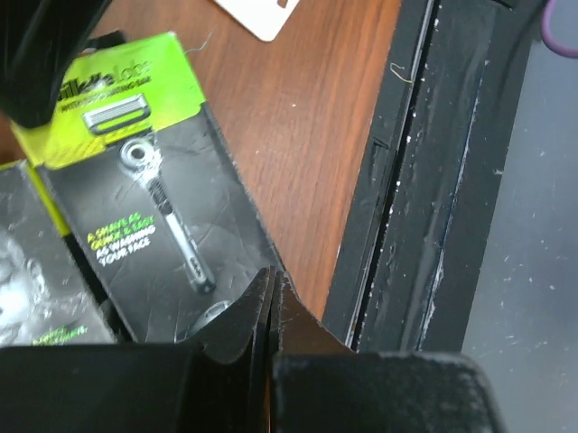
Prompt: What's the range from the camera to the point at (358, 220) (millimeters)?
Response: 303 millimeters

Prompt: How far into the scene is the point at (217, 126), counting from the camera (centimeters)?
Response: 21.1 centimeters

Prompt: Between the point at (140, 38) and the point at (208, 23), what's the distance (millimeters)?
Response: 50 millimeters

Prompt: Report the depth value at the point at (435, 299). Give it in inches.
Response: 12.7 inches

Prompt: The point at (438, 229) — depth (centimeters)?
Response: 32.3 centimeters

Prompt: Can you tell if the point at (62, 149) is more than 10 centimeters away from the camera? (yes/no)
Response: yes

